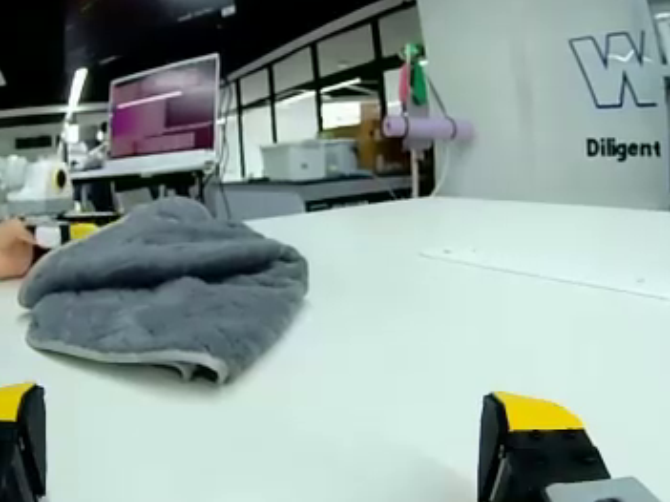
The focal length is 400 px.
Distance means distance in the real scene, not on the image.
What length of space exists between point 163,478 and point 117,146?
38.96 inches

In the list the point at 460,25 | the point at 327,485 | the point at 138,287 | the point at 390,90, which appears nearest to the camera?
the point at 327,485

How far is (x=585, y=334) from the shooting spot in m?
0.237

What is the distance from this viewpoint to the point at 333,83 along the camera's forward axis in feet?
14.609

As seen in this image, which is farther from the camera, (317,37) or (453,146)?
(317,37)

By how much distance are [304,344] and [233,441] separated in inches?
4.09

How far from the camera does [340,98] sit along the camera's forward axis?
4.487 meters

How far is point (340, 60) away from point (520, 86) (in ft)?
8.372

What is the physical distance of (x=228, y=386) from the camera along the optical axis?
0.656 ft

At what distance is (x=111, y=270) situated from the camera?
0.275 m

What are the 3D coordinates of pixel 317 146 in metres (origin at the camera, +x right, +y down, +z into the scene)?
(-0.100, -0.669, 2.528)

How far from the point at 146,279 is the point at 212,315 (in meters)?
0.086

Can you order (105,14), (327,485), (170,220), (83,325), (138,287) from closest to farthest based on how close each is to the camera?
(327,485) < (83,325) < (138,287) < (170,220) < (105,14)

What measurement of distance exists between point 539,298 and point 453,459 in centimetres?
21.3

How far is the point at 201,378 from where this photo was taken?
0.206 m

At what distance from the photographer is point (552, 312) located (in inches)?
11.05

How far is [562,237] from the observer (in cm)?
52.7

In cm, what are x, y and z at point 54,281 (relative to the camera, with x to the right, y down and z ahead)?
(-21.6, 2.9, 26.0)

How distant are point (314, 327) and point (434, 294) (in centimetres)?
11.7

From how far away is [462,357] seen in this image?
0.227m

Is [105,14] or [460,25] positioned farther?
[460,25]

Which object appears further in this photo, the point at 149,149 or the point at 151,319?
the point at 149,149

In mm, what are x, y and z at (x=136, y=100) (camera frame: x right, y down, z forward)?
(-492, -381, 879)
